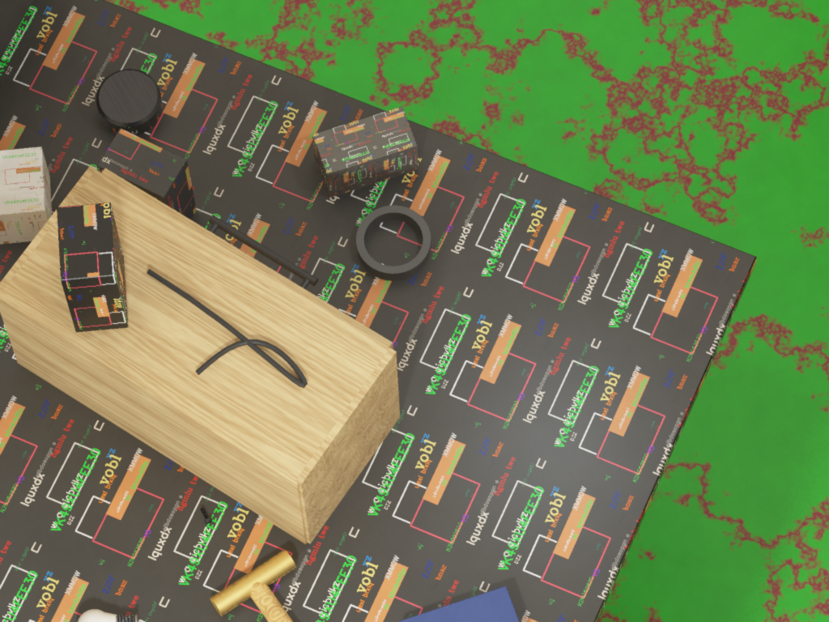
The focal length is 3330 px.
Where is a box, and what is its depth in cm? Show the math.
Location: (365, 151)
Opposite edges: (318, 167), (413, 137)
Size in pixels = sqrt((413 - 318)^2 + (167 - 137)^2) = 100 px
Real size: about 12.8 cm
Depth = focal length * real size / size in pixels = 3330 * 12.8 / 100 = 426.2 cm
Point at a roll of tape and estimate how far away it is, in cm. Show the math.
Location: (393, 215)
Opposite edges: (393, 205), (393, 280)
Size in pixels = 280 - 205 = 75 px
Real size: about 10.1 cm
Depth = focal length * real size / size in pixels = 3330 * 10.1 / 75 = 448.4 cm
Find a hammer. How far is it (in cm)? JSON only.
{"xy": [257, 589], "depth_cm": 409.8}
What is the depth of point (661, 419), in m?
4.20
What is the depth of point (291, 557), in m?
4.11
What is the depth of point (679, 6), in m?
5.23
